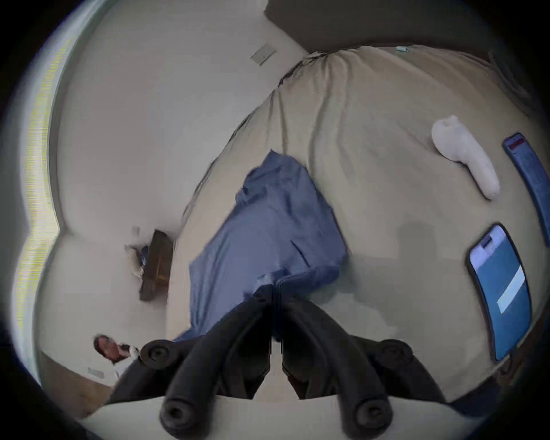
Which lies at a shorter distance from the camera: the spot at (x=385, y=125) or the spot at (x=385, y=276)?
spot at (x=385, y=276)

Find the distance between the spot at (x=310, y=216) and the camera. Report lengths in cm. Number only.
28.6

I'm checking: the spot at (x=227, y=143) further than 59 cm from the camera? Return a boolean.
true

i need the depth for the spot at (x=315, y=131)
Report lengths in cm. Number only.
38.1

The spot at (x=269, y=261) is how far from the camera (cm)? Number only.
32.1

What is the distance between the spot at (x=269, y=261) and the spot at (x=315, y=131), measured point to point (cm)? Number only.
34.5

How far from the camera would you say the spot at (x=357, y=254) is (cm)? Number only.
20.7

